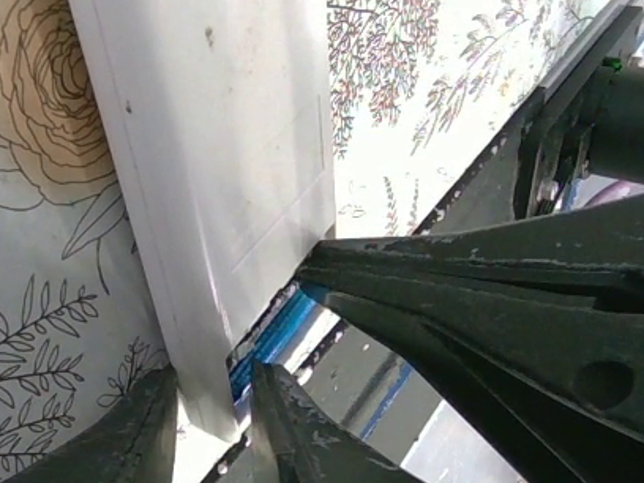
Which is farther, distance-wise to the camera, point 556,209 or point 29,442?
point 556,209

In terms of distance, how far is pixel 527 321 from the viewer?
0.12 m

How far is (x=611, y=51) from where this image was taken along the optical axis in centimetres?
43.2

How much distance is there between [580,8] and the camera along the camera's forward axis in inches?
15.12

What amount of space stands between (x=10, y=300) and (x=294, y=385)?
2.03 inches

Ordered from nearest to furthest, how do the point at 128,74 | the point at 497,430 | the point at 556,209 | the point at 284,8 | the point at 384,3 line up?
the point at 128,74
the point at 284,8
the point at 497,430
the point at 384,3
the point at 556,209

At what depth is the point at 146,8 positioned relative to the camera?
9.3 cm

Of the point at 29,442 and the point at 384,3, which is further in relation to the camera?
the point at 384,3

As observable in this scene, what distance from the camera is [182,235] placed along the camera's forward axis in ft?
0.38

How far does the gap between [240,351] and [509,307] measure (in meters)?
0.06

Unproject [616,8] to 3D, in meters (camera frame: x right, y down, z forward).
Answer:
(0.177, -0.142, 0.457)

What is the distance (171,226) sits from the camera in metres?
0.12

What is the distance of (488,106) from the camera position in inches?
11.67

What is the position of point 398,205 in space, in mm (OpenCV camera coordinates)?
(25, -12, 242)

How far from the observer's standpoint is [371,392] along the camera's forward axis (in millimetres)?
270

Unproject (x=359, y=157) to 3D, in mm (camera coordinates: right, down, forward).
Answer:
(10, -24, 204)

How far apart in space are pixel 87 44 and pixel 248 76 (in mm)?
29

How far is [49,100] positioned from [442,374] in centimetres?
9.6

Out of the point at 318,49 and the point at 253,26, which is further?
the point at 318,49

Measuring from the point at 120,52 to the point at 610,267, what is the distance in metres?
0.08

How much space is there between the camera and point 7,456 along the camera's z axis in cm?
11.2

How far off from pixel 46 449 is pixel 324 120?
0.281ft

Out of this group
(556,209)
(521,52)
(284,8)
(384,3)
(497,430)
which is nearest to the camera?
(284,8)
